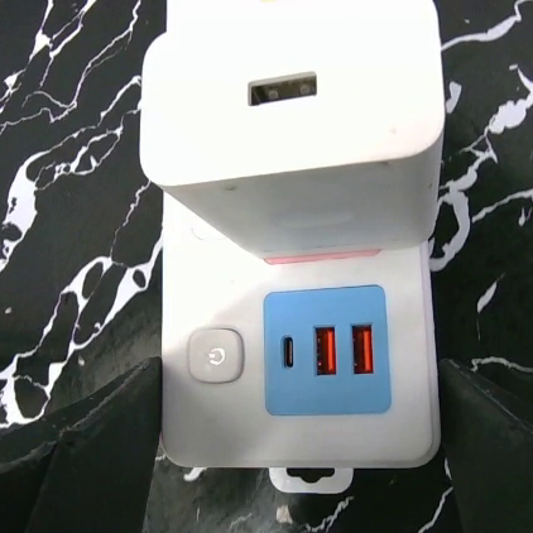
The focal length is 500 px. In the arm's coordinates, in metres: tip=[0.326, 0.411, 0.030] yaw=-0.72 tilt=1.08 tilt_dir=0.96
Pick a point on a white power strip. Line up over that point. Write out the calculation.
White power strip: at (219, 423)
Going straight down, the gripper lands at: (301, 372)
Gap right in the image ≈ -0.019 m
Gap up in the image ≈ -0.014 m
Image right, in the arm's axes = (cos(yaw), sin(yaw)) = (cos(-0.72), sin(-0.72)) = (0.752, -0.659)
Image up, in the arm's axes = (-sin(yaw), cos(yaw)) = (0.659, 0.752)
Move = gap right · image right + gap up · image up = -0.019 · (0.752, -0.659) + (-0.014) · (0.659, 0.752) = (-0.024, 0.002) m
Target = tip + move = (0.326, 0.411) + (-0.024, 0.002) = (0.302, 0.413) m
Distance to move = √((-0.024)² + 0.002²) = 0.024 m
Lined up to begin with (within 0.02 m)? 0.024 ≥ 0.02, so no
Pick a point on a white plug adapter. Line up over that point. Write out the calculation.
White plug adapter: at (294, 113)
Going straight down, the gripper lands at: (301, 372)
Gap right in the image ≈ 0.015 m
Gap up in the image ≈ 0.039 m
Image right, in the arm's axes = (cos(yaw), sin(yaw)) = (cos(-0.72), sin(-0.72)) = (0.752, -0.659)
Image up, in the arm's axes = (-sin(yaw), cos(yaw)) = (0.659, 0.752)
Move = gap right · image right + gap up · image up = 0.015 · (0.752, -0.659) + 0.039 · (0.659, 0.752) = (0.037, 0.019) m
Target = tip + move = (0.326, 0.411) + (0.037, 0.019) = (0.363, 0.430) m
Distance to move = √(0.037² + 0.019²) = 0.042 m
Lined up to begin with (within 0.02 m)? 0.042 ≥ 0.02, so no
